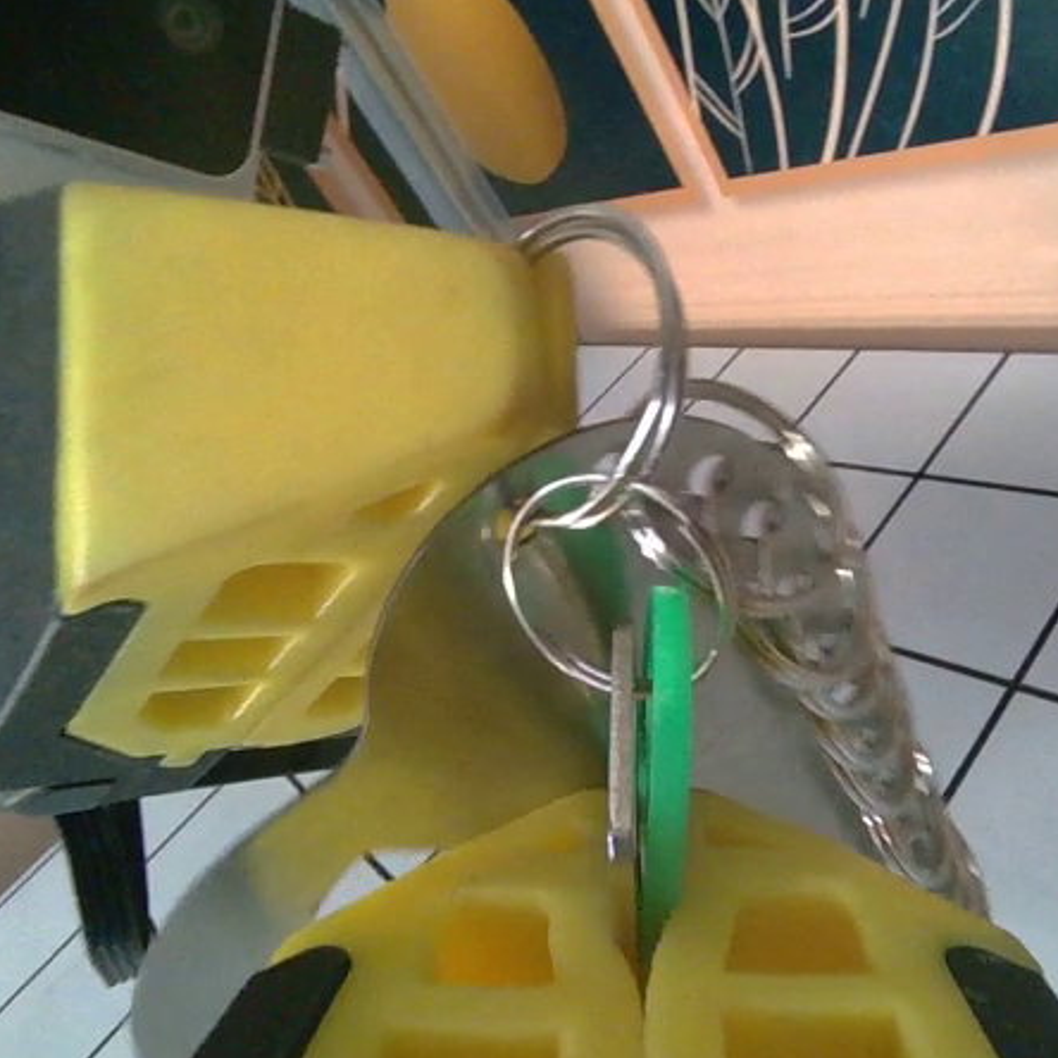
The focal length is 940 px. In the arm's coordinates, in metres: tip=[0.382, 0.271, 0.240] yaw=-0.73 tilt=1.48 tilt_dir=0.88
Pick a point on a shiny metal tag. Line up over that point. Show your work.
Shiny metal tag: at (461, 708)
Where the gripper would land: (644, 848)
Error right in the image ~ -0.007 m
Error up in the image ~ 0.002 m
Image right, in the arm's axes = (cos(yaw), sin(yaw)) = (cos(-0.73), sin(-0.73)) = (0.745, -0.667)
Image up, in the arm's axes = (-sin(yaw), cos(yaw)) = (0.667, 0.745)
Move = error right * image right + error up * image up = -0.007 * (0.745, -0.667) + 0.002 * (0.667, 0.745) = (-0.004, 0.006) m
Goal = tip + move = (0.382, 0.271) + (-0.004, 0.006) = (0.378, 0.277) m
Length of the move = sqrt((-0.004)**2 + 0.006**2) = 0.007 m
Already lined up (within 0.02 m)? 0.007 < 0.02, so yes
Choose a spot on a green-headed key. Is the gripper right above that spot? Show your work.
Green-headed key: at (666, 708)
Where the gripper would land: (644, 848)
Error right in the image ~ 0.015 m
Error up in the image ~ -0.014 m, ignoring height (the point only appears above the landing spot because of the viewpoint)
Image right, in the arm's axes = (cos(yaw), sin(yaw)) = (cos(-0.73), sin(-0.73)) = (0.745, -0.667)
Image up, in the arm's axes = (-sin(yaw), cos(yaw)) = (0.667, 0.745)
Move = error right * image right + error up * image up = 0.015 * (0.745, -0.667) + (-0.014) * (0.667, 0.745) = (0.002, -0.020) m
Goal = tip + move = (0.382, 0.271) + (0.002, -0.020) = (0.384, 0.251) m
Length of the move = sqrt(0.002**2 + (-0.020)**2) = 0.02010 m
Lined up (within 0.02 m)? 0.02010 >= 0.02, so no
